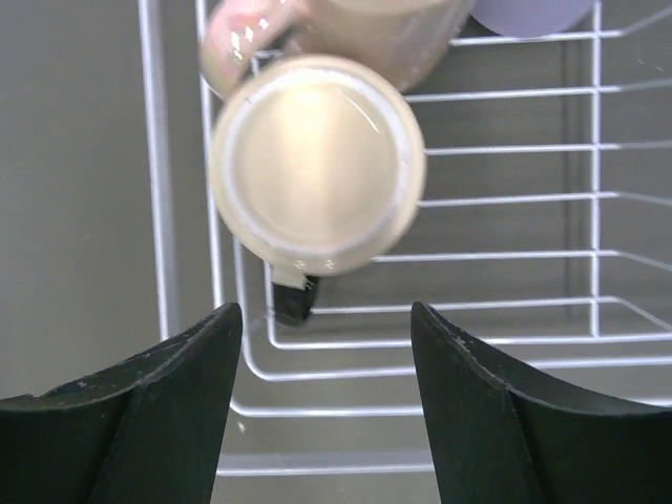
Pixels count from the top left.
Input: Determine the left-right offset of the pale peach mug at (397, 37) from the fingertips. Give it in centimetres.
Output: Right by 2.5cm
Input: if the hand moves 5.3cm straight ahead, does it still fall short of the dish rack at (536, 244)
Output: Yes
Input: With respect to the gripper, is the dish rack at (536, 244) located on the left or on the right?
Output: Right
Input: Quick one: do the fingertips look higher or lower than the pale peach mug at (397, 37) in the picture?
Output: Lower
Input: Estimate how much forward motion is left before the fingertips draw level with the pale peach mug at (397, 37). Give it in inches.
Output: About 2.7in
